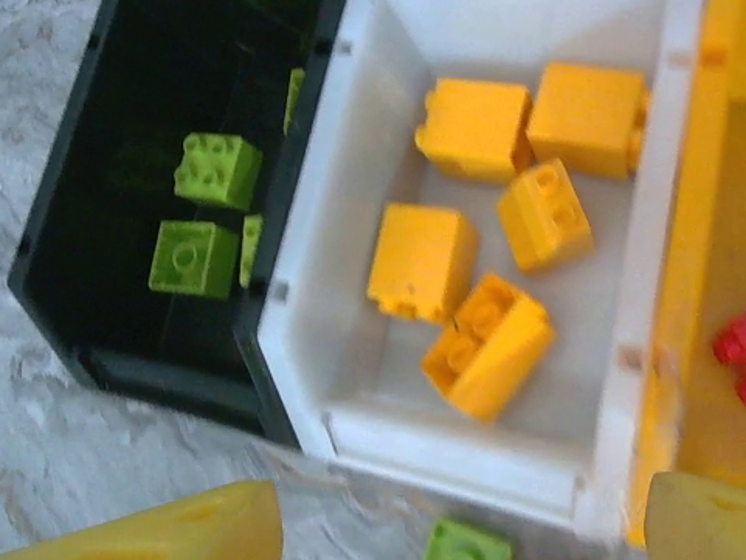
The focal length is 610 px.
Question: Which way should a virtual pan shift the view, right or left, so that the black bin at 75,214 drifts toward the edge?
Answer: Right.

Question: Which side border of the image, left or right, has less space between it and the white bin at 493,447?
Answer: Right.

